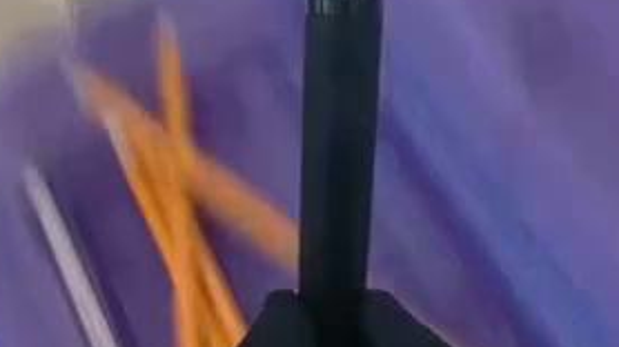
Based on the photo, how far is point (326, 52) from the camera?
91mm

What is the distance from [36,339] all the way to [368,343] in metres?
0.188

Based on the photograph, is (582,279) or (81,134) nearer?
(582,279)

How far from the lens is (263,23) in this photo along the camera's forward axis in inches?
10.16

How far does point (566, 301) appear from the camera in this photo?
201 millimetres

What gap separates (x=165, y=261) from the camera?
0.235 metres

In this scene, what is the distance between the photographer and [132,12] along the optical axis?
0.871ft

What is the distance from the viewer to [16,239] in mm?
254

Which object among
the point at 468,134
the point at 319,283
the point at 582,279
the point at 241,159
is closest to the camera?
the point at 319,283

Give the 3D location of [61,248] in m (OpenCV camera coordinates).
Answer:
(-0.088, 0.026, 0.249)

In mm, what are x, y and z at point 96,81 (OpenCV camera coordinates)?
(-80, -35, 268)

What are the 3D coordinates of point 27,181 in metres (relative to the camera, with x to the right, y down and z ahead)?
(-0.105, 0.003, 0.263)

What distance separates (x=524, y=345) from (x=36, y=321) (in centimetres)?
15.8

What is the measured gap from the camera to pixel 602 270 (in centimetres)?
20.1

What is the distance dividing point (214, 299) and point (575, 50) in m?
0.134

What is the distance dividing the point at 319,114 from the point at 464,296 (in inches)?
5.14

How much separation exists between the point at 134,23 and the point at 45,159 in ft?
0.199

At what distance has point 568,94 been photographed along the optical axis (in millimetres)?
222

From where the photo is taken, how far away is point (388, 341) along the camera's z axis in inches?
3.38

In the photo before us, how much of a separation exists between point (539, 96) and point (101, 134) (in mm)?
150

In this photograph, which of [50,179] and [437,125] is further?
[50,179]

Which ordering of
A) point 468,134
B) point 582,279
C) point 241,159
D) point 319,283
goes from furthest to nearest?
point 241,159
point 468,134
point 582,279
point 319,283
